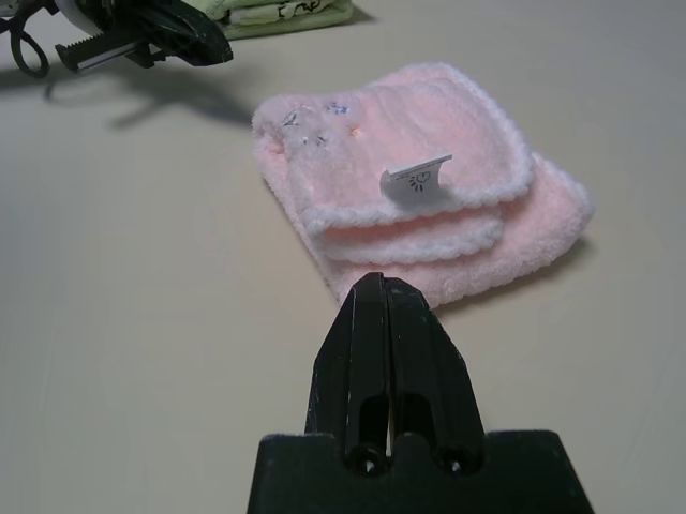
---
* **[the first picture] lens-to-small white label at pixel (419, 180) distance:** 6.6 inches
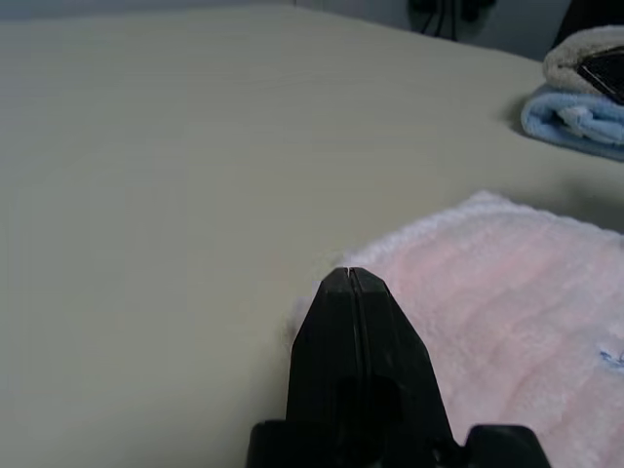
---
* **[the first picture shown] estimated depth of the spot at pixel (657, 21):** 18.9 inches
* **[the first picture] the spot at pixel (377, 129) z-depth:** 8.3 inches
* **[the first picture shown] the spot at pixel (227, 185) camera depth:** 9.6 inches
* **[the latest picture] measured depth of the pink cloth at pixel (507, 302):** 4.9 inches
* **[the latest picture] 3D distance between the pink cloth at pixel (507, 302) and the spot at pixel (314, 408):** 3.3 inches
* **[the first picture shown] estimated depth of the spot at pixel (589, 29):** 17.9 inches
